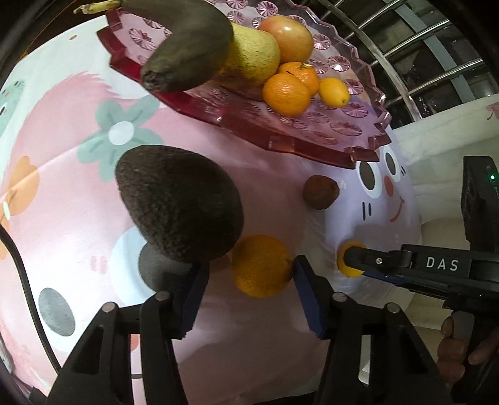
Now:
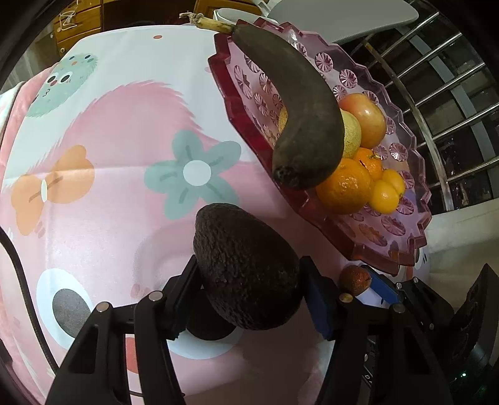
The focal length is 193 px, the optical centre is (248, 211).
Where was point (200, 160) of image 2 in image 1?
[122, 121]
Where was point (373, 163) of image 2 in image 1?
[303, 72]
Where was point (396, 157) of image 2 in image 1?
[337, 68]
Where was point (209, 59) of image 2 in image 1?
[98, 32]
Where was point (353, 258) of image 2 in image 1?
[275, 148]
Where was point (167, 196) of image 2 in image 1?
[99, 163]
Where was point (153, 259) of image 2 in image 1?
[99, 225]
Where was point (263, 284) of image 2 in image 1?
[176, 202]
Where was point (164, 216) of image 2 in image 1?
[99, 182]
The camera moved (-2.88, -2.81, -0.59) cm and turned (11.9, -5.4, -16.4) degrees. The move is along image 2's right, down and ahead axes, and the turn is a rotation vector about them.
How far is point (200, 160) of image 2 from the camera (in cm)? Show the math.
Match in image 1: (122, 121)
Lens distortion: too large to triangulate
Depth ≈ 14.0 cm
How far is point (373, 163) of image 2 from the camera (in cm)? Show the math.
Match in image 1: (303, 72)
Lens distortion: too large to triangulate
Depth ≈ 15.7 cm
